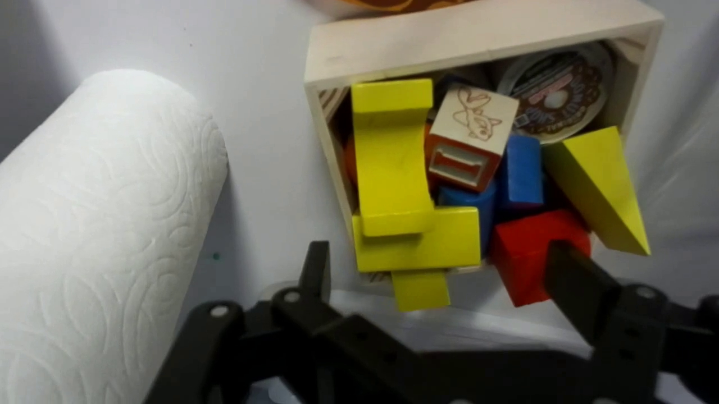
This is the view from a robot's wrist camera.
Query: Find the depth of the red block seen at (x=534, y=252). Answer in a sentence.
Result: From the viewpoint of this photo, the red block seen at (x=534, y=252) is 19.5cm away.
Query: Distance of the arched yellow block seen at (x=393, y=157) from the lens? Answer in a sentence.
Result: Measured from the camera, the arched yellow block seen at (x=393, y=157) is 17.0cm away.
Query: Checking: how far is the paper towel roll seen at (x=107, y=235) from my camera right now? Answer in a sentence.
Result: Seen from the camera, the paper towel roll seen at (x=107, y=235) lies at a depth of 14.5cm.
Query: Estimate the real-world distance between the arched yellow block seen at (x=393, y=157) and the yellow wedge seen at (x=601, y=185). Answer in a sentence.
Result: distance from the arched yellow block seen at (x=393, y=157) to the yellow wedge seen at (x=601, y=185) is roughly 8.9cm
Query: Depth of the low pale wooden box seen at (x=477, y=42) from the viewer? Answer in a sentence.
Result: The low pale wooden box seen at (x=477, y=42) has a depth from the camera of 15.4cm.
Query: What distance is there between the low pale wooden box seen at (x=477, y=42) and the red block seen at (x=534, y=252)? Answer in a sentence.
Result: From the low pale wooden box seen at (x=477, y=42) to the red block seen at (x=534, y=252) it is 10.1cm.
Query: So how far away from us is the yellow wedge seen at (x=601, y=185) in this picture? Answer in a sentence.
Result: The yellow wedge seen at (x=601, y=185) has a depth from the camera of 17.3cm.
